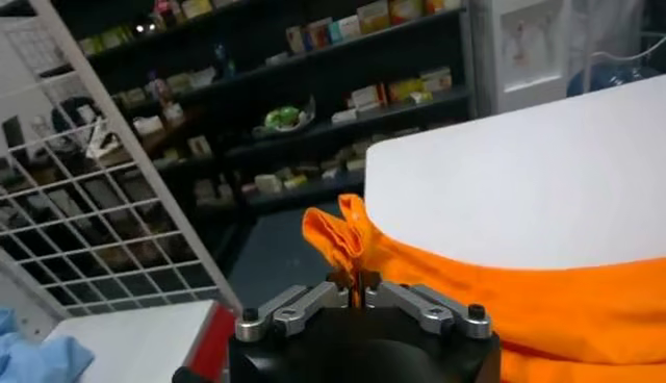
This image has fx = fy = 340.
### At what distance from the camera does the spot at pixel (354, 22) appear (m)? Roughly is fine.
1.66 metres

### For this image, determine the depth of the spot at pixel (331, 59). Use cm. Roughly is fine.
184 centimetres

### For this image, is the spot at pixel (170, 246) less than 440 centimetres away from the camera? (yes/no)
Yes

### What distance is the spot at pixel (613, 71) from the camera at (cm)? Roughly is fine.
153 centimetres

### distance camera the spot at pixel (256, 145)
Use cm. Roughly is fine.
187 centimetres

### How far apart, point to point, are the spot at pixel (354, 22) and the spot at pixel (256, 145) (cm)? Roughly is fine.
80 centimetres

